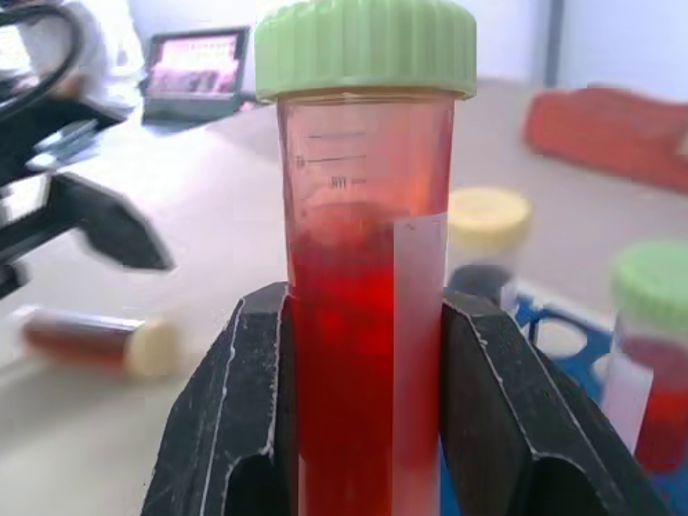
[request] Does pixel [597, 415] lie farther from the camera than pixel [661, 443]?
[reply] No
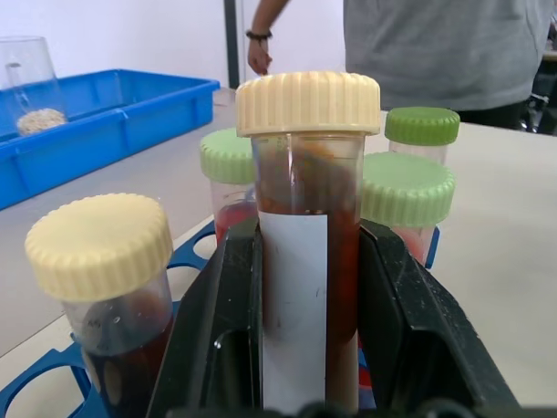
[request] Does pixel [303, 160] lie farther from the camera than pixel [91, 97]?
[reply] No
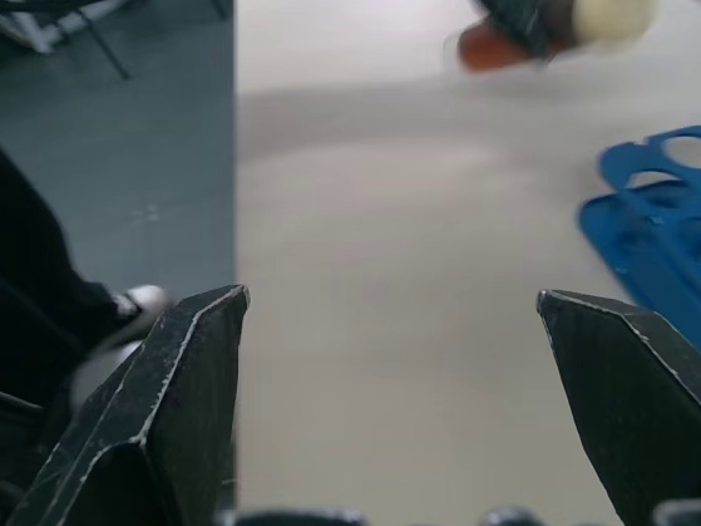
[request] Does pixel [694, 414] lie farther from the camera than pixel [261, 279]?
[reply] No
